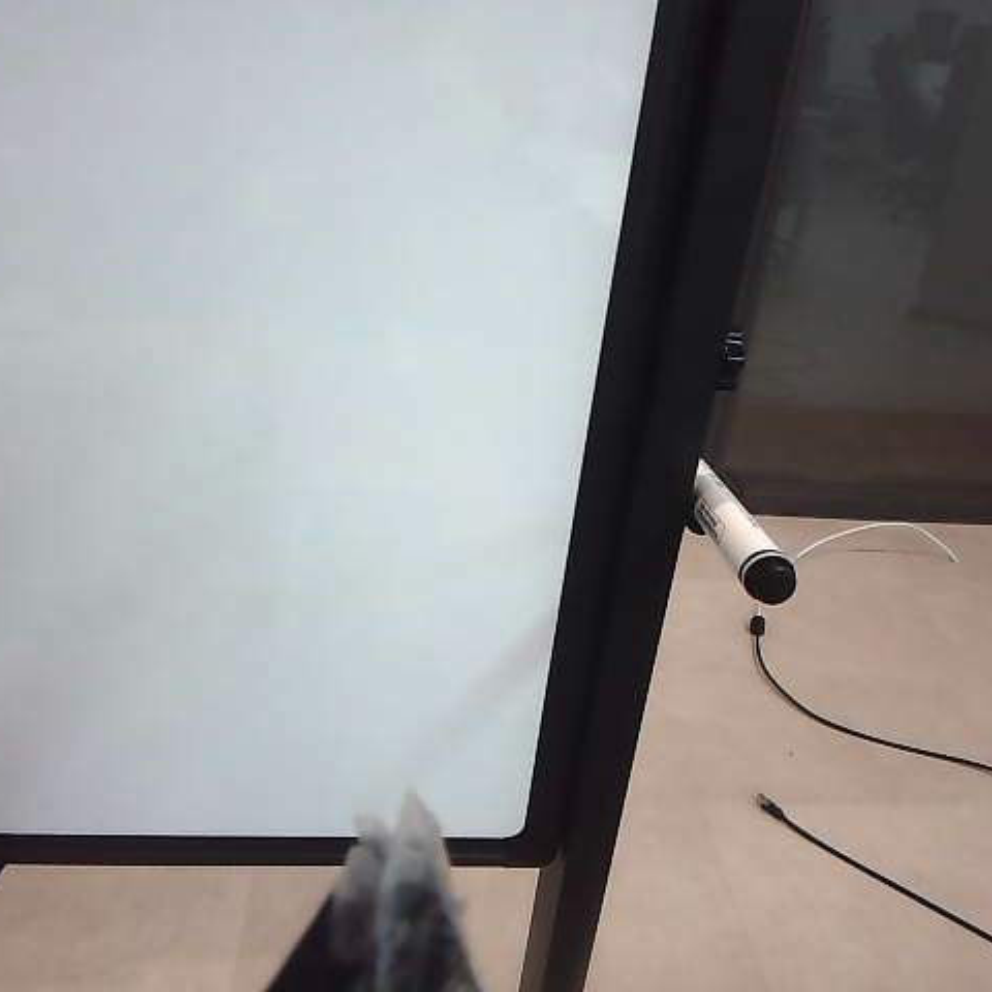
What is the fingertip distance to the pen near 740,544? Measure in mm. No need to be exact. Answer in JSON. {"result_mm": 207}
